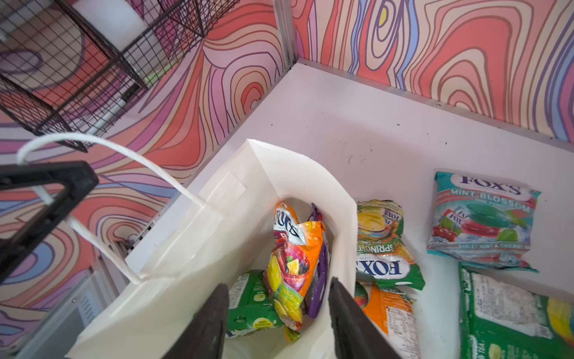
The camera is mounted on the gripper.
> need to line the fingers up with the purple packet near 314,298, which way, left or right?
I'm going with right.
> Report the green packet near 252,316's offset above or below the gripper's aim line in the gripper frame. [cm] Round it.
The up/down move of the end effector in its own frame that lines it up with the green packet near 252,316 is 19 centimeters down.
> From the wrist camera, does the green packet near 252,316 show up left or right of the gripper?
I'd say left.
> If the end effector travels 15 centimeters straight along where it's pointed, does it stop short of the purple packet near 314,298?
No
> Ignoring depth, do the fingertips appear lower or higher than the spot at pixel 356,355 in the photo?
In the photo, the fingertips appear higher than the spot at pixel 356,355.
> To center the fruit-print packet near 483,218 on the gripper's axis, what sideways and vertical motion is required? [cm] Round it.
It's 33 centimeters to the right and 11 centimeters down.
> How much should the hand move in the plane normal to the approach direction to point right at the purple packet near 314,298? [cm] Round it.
The alignment correction needed for the purple packet near 314,298 in the tool frame is 5 centimeters to the right and 14 centimeters down.
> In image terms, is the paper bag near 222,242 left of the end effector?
Yes
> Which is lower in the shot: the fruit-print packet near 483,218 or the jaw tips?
The jaw tips are lower in the shot.
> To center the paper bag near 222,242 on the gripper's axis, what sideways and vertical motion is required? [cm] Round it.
To center the paper bag near 222,242 on the tool axis, the gripper moves 6 centimeters to the left and 9 centimeters down.
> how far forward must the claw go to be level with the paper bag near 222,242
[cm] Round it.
Estimated 12 centimeters.
